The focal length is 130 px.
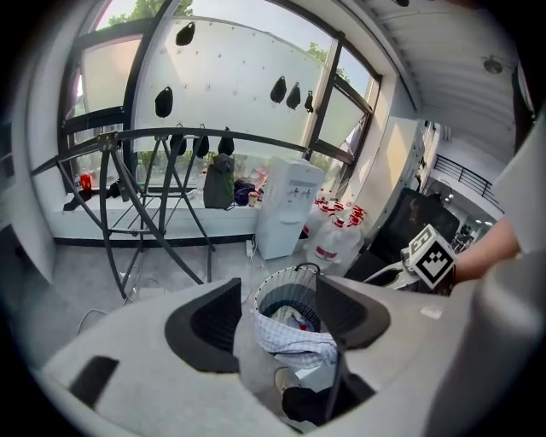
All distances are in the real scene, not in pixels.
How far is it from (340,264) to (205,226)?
1404mm

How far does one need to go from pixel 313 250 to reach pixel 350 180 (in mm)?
1367

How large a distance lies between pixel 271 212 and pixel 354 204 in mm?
1486

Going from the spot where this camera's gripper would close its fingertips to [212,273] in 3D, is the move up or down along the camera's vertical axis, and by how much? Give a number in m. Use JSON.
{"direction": "down", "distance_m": 0.390}

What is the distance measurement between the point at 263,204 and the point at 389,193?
61.69 inches

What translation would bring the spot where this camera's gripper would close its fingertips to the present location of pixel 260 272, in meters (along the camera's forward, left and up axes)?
(0.881, 0.144, -0.415)

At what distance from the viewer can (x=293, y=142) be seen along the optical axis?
4.192ft

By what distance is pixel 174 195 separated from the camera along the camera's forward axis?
668 mm

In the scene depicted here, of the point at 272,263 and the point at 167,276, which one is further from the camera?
the point at 272,263

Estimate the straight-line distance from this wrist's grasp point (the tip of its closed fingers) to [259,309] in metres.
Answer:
0.61

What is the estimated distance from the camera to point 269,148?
3.990ft

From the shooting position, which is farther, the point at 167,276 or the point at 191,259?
the point at 191,259

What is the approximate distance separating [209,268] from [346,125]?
2231 millimetres

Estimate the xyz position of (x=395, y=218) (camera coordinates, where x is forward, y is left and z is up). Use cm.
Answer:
(68.6, -78.9, -2.0)

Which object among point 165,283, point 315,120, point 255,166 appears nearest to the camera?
point 165,283

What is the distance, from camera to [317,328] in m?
0.61

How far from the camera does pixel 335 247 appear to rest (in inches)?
39.62

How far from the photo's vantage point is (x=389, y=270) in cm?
22.1

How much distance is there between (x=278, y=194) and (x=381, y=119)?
191.4cm

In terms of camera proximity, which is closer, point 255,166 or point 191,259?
point 191,259

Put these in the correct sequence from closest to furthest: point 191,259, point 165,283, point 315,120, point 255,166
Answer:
point 165,283 < point 191,259 < point 315,120 < point 255,166

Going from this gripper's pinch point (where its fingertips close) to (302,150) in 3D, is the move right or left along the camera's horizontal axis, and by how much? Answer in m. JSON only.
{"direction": "right", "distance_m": 0.080}

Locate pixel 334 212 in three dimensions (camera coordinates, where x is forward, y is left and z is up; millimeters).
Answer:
(1169, -547, 29)

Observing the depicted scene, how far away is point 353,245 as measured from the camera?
3.851ft

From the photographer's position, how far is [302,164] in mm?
747

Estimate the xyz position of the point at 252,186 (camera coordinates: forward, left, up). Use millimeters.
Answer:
(1239, 240, 282)

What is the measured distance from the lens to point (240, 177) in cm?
136.8
